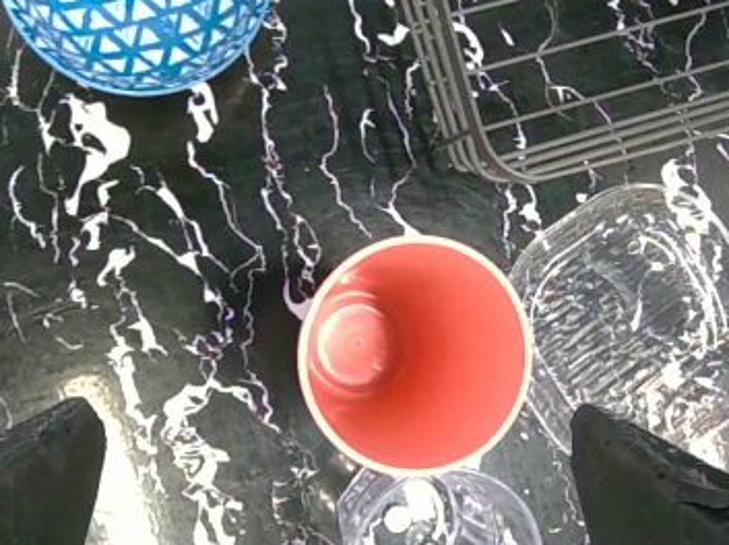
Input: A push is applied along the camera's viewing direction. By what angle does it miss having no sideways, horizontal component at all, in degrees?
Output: 11 deg
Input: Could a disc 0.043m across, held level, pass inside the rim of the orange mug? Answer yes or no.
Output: yes
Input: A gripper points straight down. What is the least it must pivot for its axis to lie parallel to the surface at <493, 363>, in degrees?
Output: 8 deg
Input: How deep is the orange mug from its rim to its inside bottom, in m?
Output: 0.126m
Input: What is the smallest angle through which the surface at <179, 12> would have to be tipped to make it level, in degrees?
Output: 13 deg
